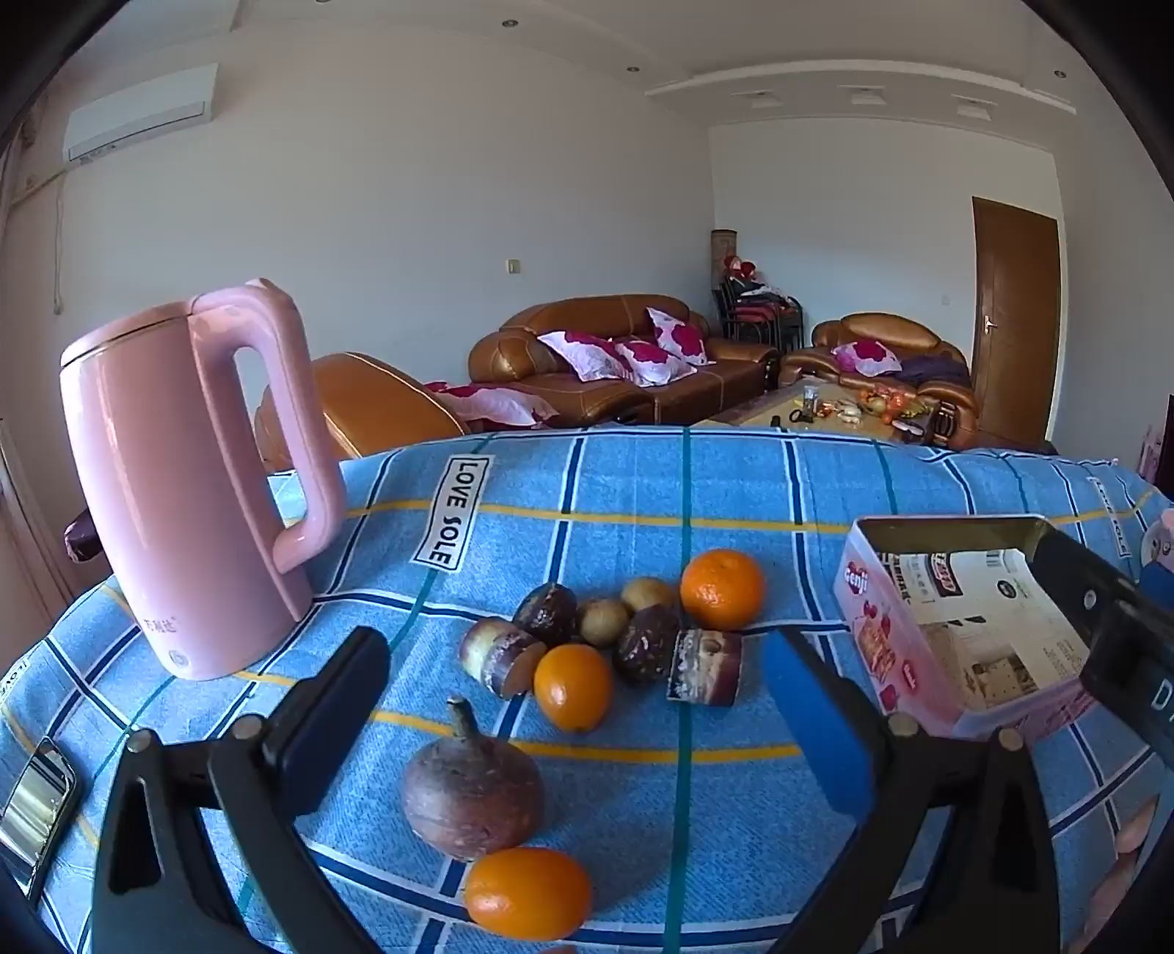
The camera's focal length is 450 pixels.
The small orange fruit at (x=572, y=677) is roughly 3.4 cm across.
From the lens, the pink kettle is about 18.9 cm away.
